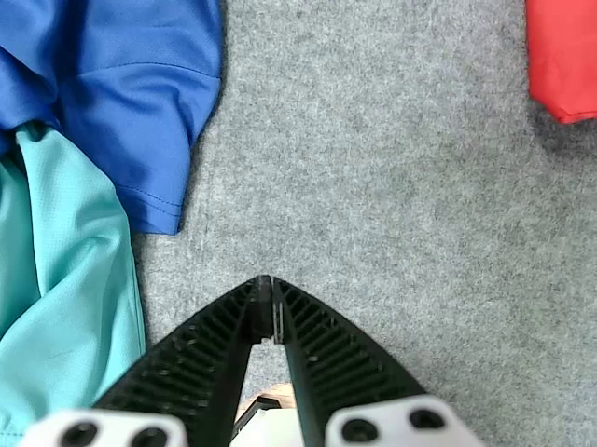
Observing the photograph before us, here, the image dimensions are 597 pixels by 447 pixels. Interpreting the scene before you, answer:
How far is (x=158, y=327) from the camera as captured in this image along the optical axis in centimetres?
26.9

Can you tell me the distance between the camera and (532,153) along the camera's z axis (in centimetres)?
25.3

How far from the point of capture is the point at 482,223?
0.258 metres

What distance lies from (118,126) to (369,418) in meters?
0.228

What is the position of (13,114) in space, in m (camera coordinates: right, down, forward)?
(-0.135, -0.052, 0.210)

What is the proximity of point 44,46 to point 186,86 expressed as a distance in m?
0.073

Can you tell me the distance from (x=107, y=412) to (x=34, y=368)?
173 millimetres

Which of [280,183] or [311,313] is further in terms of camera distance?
[280,183]

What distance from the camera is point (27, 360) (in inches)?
8.38

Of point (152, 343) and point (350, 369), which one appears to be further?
point (152, 343)

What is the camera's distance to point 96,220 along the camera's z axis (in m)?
0.221

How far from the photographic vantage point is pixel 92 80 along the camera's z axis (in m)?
0.244

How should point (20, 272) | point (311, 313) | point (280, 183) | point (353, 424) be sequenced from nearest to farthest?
1. point (353, 424)
2. point (311, 313)
3. point (20, 272)
4. point (280, 183)

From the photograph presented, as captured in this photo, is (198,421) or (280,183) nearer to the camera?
(198,421)

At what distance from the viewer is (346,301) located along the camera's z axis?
10.39 inches

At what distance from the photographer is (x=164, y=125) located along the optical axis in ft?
0.808

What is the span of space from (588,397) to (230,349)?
0.273 meters

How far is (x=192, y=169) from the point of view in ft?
0.849

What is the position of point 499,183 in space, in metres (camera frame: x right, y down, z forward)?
(0.127, -0.021, 0.255)

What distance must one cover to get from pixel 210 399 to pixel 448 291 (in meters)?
0.211

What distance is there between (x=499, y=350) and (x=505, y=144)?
12.6 centimetres

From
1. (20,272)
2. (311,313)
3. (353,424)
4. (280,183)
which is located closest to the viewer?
(353,424)

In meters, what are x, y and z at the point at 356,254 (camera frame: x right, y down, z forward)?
(0.043, 0.022, 0.261)
